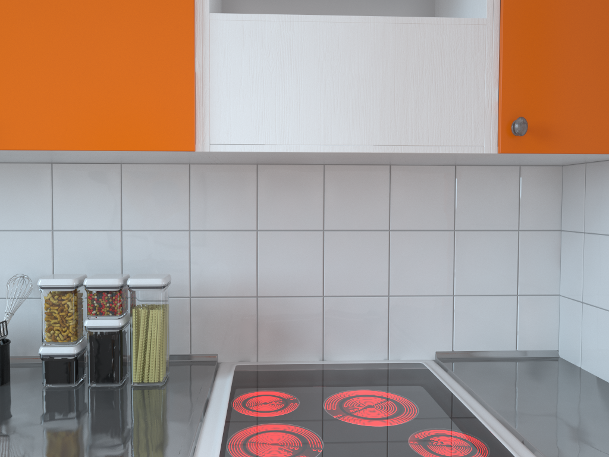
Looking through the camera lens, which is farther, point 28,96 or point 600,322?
point 600,322

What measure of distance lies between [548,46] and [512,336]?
81 cm

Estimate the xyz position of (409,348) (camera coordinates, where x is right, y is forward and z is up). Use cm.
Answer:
(35, 151, -36)

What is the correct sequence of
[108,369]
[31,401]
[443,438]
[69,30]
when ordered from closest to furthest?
1. [443,438]
2. [69,30]
3. [31,401]
4. [108,369]

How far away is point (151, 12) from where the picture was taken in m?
1.09

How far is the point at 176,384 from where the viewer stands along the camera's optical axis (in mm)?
1283

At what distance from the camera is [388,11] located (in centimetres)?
147

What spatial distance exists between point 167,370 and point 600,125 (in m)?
1.15

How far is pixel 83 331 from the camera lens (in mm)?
1311

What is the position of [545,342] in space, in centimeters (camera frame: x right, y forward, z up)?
(74, 152, -35)

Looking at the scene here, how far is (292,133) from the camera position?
112 centimetres

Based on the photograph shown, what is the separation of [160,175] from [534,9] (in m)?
0.99

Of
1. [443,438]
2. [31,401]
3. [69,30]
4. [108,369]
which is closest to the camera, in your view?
[443,438]

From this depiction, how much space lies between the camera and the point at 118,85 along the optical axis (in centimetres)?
109

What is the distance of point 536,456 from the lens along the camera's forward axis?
949 millimetres

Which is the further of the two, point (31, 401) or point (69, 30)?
point (31, 401)

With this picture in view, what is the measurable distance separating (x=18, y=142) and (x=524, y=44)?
3.55ft

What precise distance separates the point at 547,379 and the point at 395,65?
34.0 inches

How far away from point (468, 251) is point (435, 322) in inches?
8.8

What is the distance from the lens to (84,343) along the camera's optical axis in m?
1.30

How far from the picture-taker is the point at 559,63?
1129 mm

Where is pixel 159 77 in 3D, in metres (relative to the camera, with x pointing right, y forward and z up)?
(-0.27, 1.09, 0.30)

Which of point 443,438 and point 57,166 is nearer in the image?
point 443,438
